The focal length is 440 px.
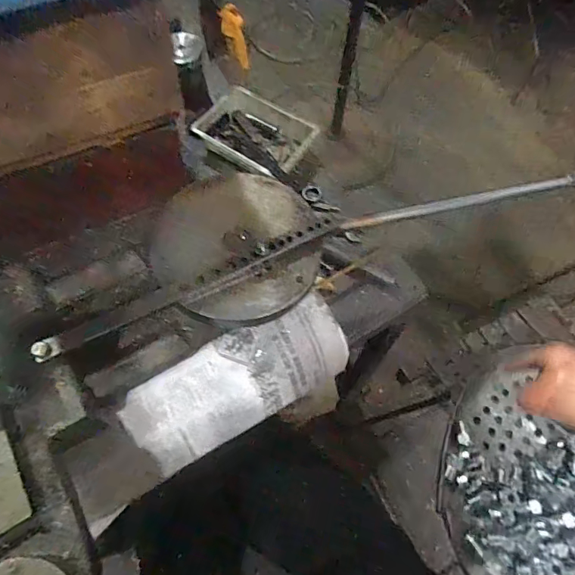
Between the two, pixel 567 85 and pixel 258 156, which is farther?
pixel 567 85

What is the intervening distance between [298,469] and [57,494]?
12.87 inches

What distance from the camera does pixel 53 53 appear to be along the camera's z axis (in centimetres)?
41.9

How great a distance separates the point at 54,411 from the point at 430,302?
1.06 metres

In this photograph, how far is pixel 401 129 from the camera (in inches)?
63.96

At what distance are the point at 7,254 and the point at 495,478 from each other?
2.019ft

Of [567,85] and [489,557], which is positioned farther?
[567,85]

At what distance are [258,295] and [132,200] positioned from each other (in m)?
0.27

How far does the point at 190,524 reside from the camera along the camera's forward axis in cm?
58.8

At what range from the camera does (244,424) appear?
0.57 meters

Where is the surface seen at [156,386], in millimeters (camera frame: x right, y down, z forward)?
(-155, 118, 527)

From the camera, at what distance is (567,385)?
40.6cm

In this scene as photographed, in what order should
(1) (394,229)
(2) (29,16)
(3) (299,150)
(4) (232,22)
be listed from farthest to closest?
(1) (394,229) > (4) (232,22) > (3) (299,150) > (2) (29,16)

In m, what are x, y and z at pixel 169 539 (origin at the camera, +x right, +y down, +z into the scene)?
(-0.155, 0.333, 0.587)

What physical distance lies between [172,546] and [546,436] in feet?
1.65

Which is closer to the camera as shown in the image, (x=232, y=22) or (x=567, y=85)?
(x=232, y=22)

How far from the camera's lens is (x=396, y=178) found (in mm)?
1703

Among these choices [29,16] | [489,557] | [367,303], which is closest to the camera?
[29,16]

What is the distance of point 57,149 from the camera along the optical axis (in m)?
0.50

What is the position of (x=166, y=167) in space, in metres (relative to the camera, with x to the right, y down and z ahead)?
(-0.174, -0.171, 0.636)

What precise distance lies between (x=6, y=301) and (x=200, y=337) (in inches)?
7.62

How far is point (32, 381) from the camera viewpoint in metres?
0.42

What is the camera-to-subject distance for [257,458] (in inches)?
24.62
